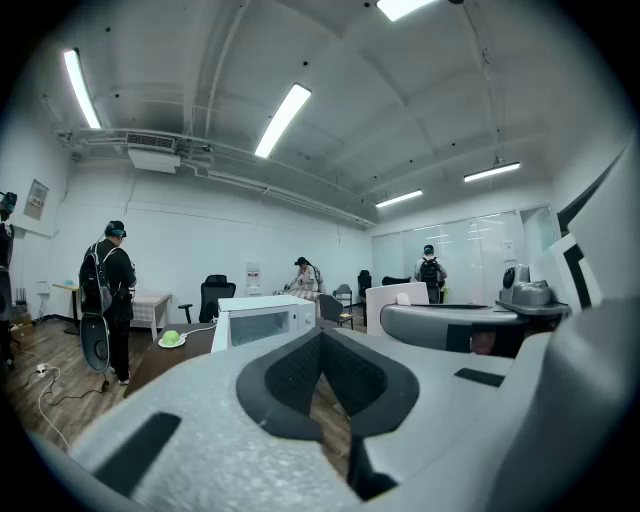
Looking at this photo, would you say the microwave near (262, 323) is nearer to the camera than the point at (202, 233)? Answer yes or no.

Yes.

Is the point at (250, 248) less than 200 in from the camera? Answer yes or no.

Yes.

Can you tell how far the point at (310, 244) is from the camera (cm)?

About 378.3 cm from the camera.

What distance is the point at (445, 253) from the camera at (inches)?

Roughly 131.7 in.

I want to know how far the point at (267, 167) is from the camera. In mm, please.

Close to 2895 mm.

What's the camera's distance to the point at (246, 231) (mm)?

2856 mm or so.

